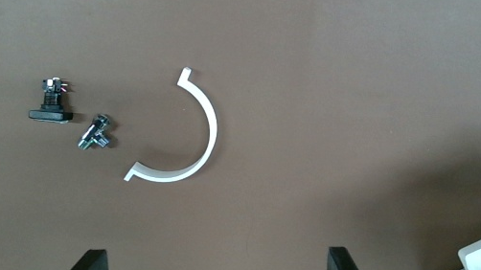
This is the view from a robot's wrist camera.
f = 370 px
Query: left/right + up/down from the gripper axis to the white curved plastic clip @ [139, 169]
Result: left: 15.0 cm, down: 5.6 cm
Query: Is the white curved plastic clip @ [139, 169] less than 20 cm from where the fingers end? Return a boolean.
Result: false
